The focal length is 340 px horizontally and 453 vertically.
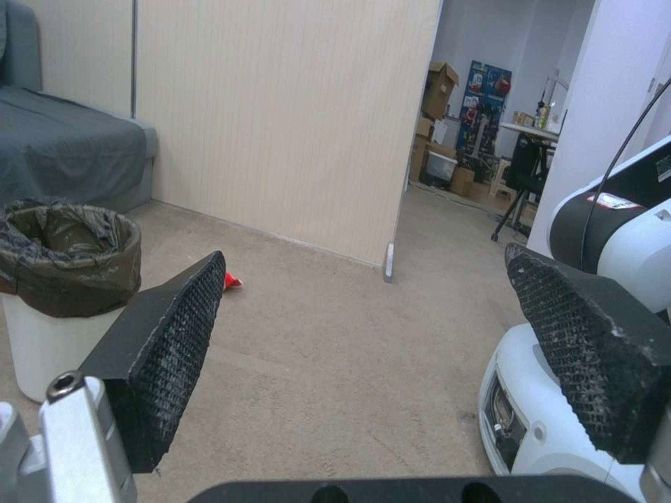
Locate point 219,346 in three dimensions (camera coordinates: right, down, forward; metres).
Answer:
(-0.316, 0.190, 0.939)

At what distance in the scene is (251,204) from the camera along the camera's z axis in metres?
1.727

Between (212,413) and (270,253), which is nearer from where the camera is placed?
(212,413)

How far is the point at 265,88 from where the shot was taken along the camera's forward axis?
152.2 cm

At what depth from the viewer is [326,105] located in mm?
1507

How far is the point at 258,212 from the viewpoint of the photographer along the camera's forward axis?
1.738 meters

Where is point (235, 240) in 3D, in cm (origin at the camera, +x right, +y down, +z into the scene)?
(-44.5, -4.5, 152.5)

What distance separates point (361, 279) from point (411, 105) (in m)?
0.613

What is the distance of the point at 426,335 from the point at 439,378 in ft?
0.681

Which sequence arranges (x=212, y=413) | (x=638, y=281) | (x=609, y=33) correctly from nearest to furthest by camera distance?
(x=638, y=281), (x=212, y=413), (x=609, y=33)

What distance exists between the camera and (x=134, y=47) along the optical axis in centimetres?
154.0

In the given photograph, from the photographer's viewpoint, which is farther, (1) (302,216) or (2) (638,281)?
(1) (302,216)

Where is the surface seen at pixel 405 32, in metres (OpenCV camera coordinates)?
(0.285, -0.672, 1.362)

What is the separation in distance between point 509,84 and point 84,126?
6416mm

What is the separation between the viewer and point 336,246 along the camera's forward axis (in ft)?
5.708

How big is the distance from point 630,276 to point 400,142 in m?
1.082

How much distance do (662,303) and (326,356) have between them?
754 mm

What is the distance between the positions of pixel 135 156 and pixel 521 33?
6.491m

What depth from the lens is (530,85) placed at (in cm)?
592.5

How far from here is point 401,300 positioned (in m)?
1.489

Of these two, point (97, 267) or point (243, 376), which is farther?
point (243, 376)

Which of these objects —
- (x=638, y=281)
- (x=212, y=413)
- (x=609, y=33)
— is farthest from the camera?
(x=609, y=33)

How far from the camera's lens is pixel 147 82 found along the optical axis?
62.49 inches
